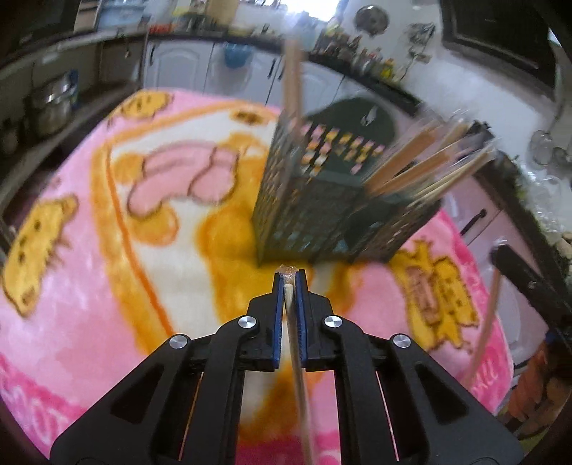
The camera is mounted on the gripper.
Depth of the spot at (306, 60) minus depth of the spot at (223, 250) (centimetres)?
Approximately 82.7 cm
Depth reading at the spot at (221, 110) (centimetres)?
Approximately 43.2 cm
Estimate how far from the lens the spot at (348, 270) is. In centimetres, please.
Approximately 23.7 cm
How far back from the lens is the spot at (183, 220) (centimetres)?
Approximately 21.2 cm
